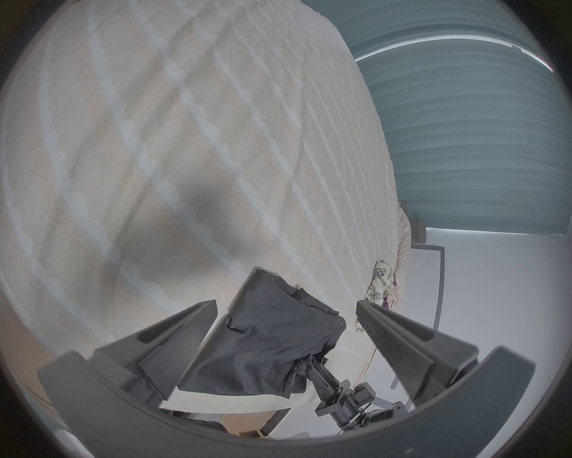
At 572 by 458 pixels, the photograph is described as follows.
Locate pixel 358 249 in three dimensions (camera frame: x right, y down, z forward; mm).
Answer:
(229, 63, 455)

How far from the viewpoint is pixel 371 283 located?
0.59m

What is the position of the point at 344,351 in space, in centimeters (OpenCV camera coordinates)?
(22.3, 46.5, 47.2)

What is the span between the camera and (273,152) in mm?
209

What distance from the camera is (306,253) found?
0.27m

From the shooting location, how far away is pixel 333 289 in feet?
1.16

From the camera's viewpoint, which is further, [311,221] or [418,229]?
[418,229]

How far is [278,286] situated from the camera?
0.688 feet

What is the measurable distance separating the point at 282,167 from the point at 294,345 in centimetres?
29.7

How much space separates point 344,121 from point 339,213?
281 mm

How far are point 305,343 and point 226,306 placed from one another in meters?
0.19

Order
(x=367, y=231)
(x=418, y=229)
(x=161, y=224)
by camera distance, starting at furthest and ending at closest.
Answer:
(x=418, y=229) > (x=367, y=231) > (x=161, y=224)

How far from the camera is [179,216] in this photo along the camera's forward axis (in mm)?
132

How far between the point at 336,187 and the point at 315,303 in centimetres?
25.4

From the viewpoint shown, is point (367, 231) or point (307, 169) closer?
point (307, 169)

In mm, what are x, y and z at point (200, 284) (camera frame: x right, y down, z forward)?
(-92, 59, 148)

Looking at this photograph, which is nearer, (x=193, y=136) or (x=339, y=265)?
(x=193, y=136)

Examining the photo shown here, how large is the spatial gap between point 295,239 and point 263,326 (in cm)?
13.7

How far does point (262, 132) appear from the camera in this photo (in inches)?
7.59

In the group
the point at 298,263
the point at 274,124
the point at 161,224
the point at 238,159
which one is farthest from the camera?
the point at 298,263

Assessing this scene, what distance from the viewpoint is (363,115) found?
526mm

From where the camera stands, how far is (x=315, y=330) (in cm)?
26.6

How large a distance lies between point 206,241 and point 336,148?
350 mm
